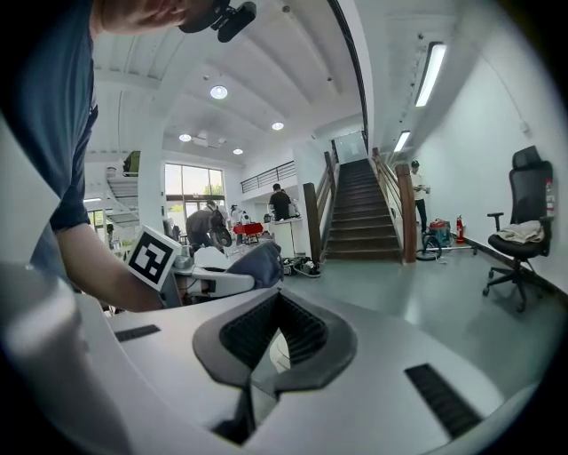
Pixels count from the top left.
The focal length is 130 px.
<question>So how far away from us is the point at (329, 249) in this picture?</question>
<answer>It's 2.2 metres away.</answer>
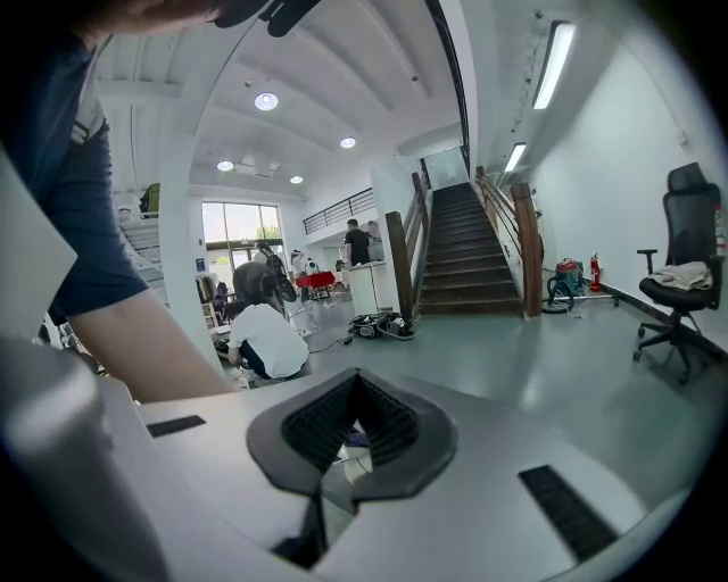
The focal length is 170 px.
<question>So how far away from us is the point at (349, 339) in this picture?</question>
<answer>It's 1.7 metres away.</answer>
